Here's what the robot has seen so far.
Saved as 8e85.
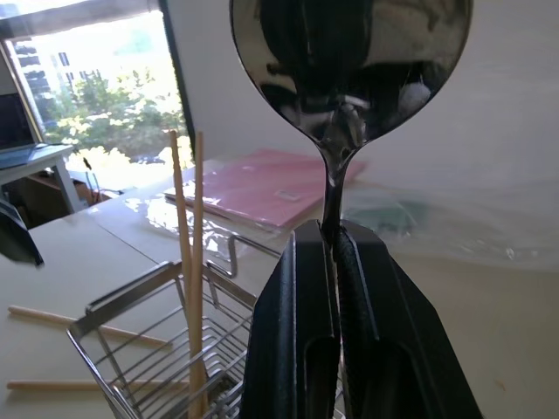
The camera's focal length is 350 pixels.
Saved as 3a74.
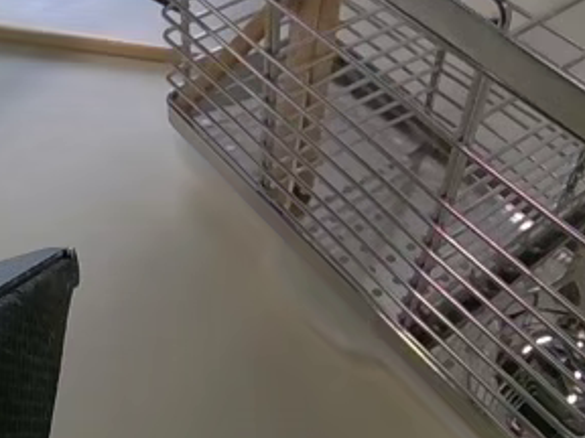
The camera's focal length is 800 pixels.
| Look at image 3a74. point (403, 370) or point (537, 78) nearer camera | Point (537, 78) |
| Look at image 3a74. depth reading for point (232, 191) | 13.1 inches |
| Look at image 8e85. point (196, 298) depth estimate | 9.7 inches |
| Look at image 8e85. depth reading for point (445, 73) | 3.6 inches |
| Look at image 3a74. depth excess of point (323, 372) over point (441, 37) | 4.1 inches |
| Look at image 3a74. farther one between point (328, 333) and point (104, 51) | Point (104, 51) |
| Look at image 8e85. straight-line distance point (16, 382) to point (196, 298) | 10.0 inches |
